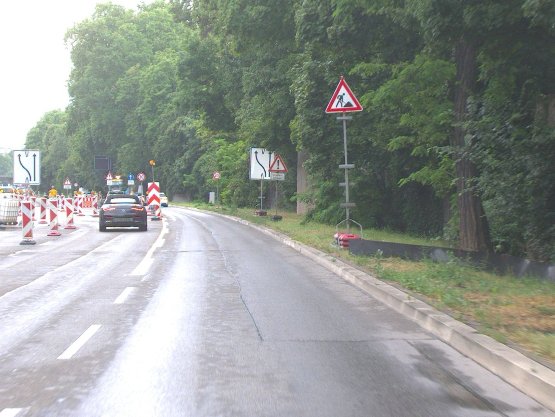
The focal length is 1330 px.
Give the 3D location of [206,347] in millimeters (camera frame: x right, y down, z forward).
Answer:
(-704, 1366, 13137)

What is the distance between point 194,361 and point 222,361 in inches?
10.7

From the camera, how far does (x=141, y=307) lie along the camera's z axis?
17.6 metres

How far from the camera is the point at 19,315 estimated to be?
16311 mm

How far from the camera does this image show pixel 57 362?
12086 millimetres

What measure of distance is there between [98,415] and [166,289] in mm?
11357

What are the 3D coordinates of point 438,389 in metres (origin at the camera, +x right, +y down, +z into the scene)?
(1.26, 1.41, 10.44)

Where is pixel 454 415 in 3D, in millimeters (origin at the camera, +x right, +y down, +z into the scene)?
(1251, 1449, 9392)

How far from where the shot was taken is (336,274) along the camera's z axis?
78.3 feet

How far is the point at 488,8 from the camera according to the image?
2163cm

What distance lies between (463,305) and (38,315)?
17.1ft

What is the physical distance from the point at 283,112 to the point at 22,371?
53442mm

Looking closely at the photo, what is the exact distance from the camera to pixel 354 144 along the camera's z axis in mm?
38603

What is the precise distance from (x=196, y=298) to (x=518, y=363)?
872 cm

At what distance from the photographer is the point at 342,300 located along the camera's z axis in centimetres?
1831

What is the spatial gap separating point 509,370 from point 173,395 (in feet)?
9.48

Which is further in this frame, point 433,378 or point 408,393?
point 433,378

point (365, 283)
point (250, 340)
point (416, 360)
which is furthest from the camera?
point (365, 283)

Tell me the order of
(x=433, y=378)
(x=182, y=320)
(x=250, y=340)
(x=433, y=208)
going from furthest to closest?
1. (x=433, y=208)
2. (x=182, y=320)
3. (x=250, y=340)
4. (x=433, y=378)

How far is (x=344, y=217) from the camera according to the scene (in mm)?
46320

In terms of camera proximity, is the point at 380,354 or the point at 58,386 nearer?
the point at 58,386

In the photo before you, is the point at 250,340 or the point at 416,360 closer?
the point at 416,360

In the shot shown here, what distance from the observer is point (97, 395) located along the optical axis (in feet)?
32.7
